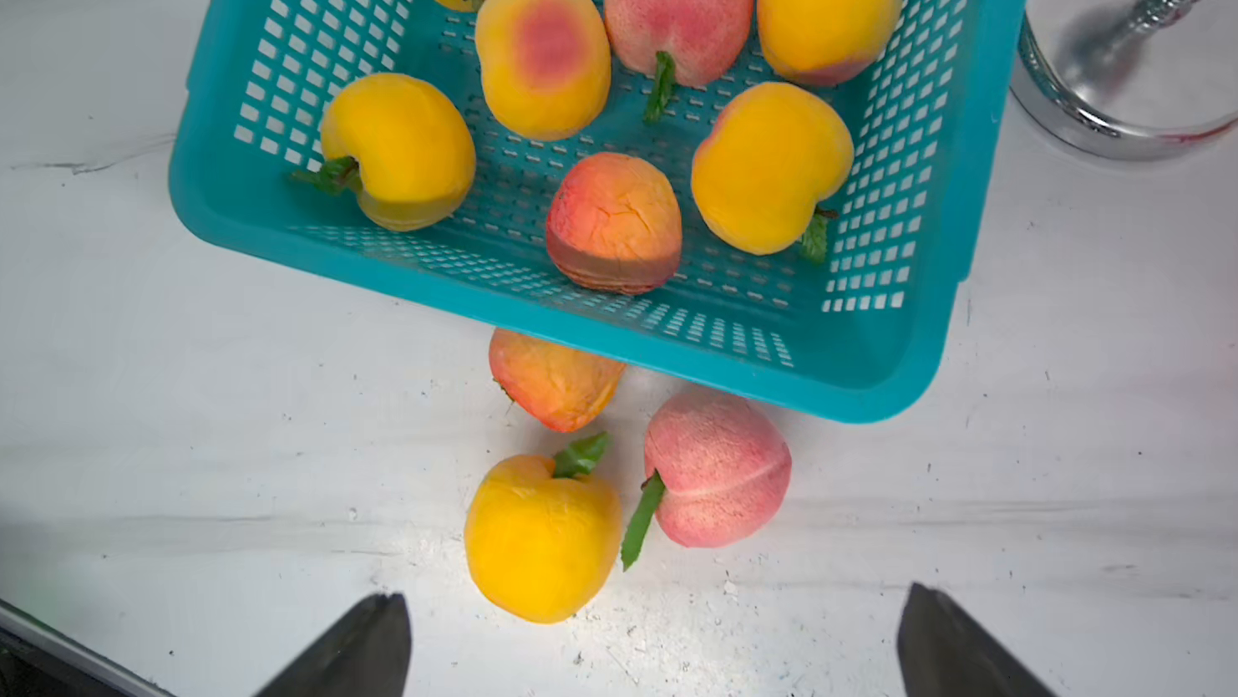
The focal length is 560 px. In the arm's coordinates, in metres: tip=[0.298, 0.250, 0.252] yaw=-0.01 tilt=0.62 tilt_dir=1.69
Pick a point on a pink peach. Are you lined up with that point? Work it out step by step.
Pink peach: pixel (715, 470)
Spot straight below the gripper: (686, 481)
Gap right in the image ≈ 0.013 m
Gap up in the image ≈ 0.005 m
Image right, in the arm's axes = (cos(yaw), sin(yaw)) = (cos(-0.01), sin(-0.01)) = (1.000, -0.010)
Image up, in the arm's axes = (-sin(yaw), cos(yaw)) = (0.010, 1.000)
Move = gap right · image right + gap up · image up = 0.013 · (1.000, -0.010) + 0.005 · (0.010, 1.000) = (0.013, 0.005) m
New position = tip + move = (0.298, 0.250) + (0.013, 0.005) = (0.311, 0.255) m
Distance to move = √(0.013² + 0.005²) = 0.014 m
Lined up (within 0.02 m)? 0.014 < 0.02, so yes
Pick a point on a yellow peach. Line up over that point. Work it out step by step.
Yellow peach: pixel (544, 537)
Spot straight below the gripper: (686, 481)
Gap right in the image ≈ -0.069 m
Gap up in the image ≈ -0.026 m
Image right, in the arm's axes = (cos(yaw), sin(yaw)) = (cos(-0.01), sin(-0.01)) = (1.000, -0.010)
Image up, in the arm's axes = (-sin(yaw), cos(yaw)) = (0.010, 1.000)
Move = gap right · image right + gap up · image up = -0.069 · (1.000, -0.010) + (-0.026) · (0.010, 1.000) = (-0.069, -0.025) m
New position = tip + move = (0.298, 0.250) + (-0.069, -0.025) = (0.229, 0.225) m
Distance to move = √((-0.069)² + (-0.025)²) = 0.073 m
Lined up already (within 0.02 m)? 0.073 ≥ 0.02, so no
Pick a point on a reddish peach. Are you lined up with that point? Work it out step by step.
Reddish peach: pixel (556, 379)
Spot straight below the gripper: (686, 481)
Gap right in the image ≈ -0.064 m
Gap up in the image ≈ 0.044 m
Image right, in the arm's axes = (cos(yaw), sin(yaw)) = (cos(-0.01), sin(-0.01)) = (1.000, -0.010)
Image up, in the arm's axes = (-sin(yaw), cos(yaw)) = (0.010, 1.000)
Move = gap right · image right + gap up · image up = -0.064 · (1.000, -0.010) + 0.044 · (0.010, 1.000) = (-0.064, 0.045) m
New position = tip + move = (0.298, 0.250) + (-0.064, 0.045) = (0.234, 0.295) m
Distance to move = √((-0.064)² + 0.045²) = 0.078 m
Lined up (within 0.02 m)? 0.078 ≥ 0.02, so no
